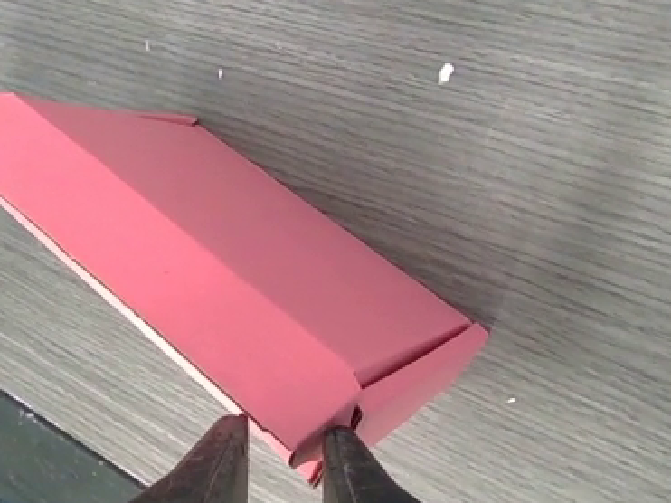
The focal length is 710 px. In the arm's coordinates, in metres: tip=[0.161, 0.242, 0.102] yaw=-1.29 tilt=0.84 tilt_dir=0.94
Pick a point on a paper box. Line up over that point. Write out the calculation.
Paper box: at (306, 333)
Going straight down, the gripper lands at: (282, 437)
Error right in the image: about -0.002 m
Error up in the image: about 0.020 m
Image right, in the arm's axes = (cos(yaw), sin(yaw)) = (cos(-1.29), sin(-1.29)) = (0.277, -0.961)
Image up, in the arm's axes = (-sin(yaw), cos(yaw)) = (0.961, 0.277)
Move = error right * image right + error up * image up = -0.002 * (0.277, -0.961) + 0.020 * (0.961, 0.277) = (0.019, 0.007) m
Target = tip + move = (0.161, 0.242) + (0.019, 0.007) = (0.180, 0.249) m
Length of the move = sqrt(0.019^2 + 0.007^2) = 0.02025 m
Lined up before the move (within 0.02 m)? 0.02025 >= 0.02, so no
